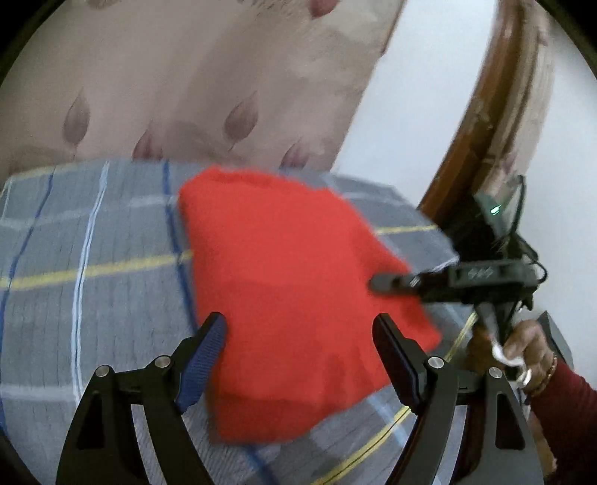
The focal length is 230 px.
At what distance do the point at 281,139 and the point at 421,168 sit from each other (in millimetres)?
525

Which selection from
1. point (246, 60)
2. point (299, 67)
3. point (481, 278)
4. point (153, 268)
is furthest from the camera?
point (299, 67)

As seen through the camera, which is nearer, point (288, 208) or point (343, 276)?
point (343, 276)

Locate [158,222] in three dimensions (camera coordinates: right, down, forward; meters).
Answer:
(-0.161, -0.034, 0.225)

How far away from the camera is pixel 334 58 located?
0.976ft

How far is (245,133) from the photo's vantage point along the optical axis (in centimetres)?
34.0

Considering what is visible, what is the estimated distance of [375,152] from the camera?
522 mm

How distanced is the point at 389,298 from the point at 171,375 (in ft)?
0.64

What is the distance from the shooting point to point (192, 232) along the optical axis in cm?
18.2

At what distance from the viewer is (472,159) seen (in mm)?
783

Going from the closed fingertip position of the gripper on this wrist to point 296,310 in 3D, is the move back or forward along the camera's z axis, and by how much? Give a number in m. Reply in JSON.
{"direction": "forward", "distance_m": 0.028}

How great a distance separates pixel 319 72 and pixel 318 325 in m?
0.39

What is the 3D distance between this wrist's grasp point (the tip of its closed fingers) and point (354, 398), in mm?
78

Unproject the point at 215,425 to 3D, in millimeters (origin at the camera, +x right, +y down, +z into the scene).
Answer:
(-52, 108, 105)

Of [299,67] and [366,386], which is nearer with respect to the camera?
[366,386]

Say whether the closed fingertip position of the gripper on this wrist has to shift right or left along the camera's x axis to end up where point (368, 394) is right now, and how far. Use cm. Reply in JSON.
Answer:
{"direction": "right", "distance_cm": 5.1}

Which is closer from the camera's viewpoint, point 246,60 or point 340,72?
point 246,60

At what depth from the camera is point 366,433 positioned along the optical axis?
0.13 meters

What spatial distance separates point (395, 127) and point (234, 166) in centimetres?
41.2

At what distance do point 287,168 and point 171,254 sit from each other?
0.958 feet

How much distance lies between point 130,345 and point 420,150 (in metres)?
0.79

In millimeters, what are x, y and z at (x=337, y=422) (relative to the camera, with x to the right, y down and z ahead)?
(28, 123, 130)

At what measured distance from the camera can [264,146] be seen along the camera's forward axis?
37.7cm

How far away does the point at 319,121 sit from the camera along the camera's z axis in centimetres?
38.9

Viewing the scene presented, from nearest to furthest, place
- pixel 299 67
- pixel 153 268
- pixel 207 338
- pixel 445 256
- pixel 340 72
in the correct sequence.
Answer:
pixel 207 338
pixel 153 268
pixel 299 67
pixel 340 72
pixel 445 256

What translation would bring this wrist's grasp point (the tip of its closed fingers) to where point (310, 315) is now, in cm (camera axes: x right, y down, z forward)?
(0.8, 1.1, 3.1)

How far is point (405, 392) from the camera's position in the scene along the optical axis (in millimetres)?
67
